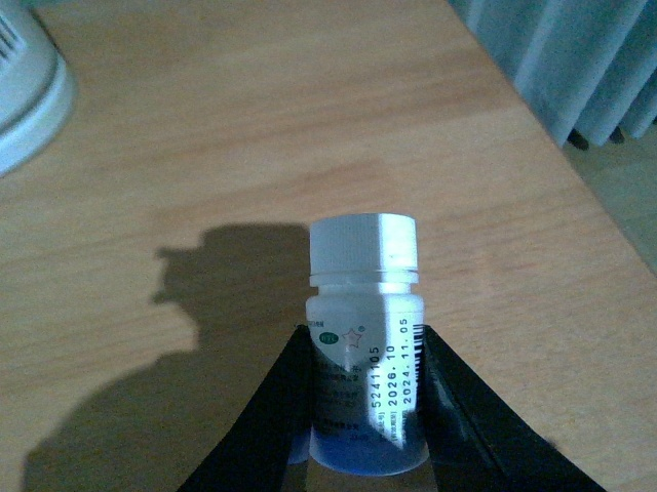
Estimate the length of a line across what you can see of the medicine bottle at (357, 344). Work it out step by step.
Actual size ~ 2.4 cm
Opposite edges: (313, 346), (421, 343)
Size in the image = sqrt((421 - 313)**2 + (346 - 343)**2) = 108 px
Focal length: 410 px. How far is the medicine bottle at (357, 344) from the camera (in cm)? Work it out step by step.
Depth = focal length * actual size / size in the image = 410 * 2.4 / 108 = 9.1 cm
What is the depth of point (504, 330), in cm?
15.3
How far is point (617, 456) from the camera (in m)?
0.129
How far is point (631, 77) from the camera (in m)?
0.689
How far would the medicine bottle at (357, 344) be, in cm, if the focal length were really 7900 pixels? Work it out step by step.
Depth = focal length * actual size / size in the image = 7900 * 2.4 / 108 = 175.6 cm
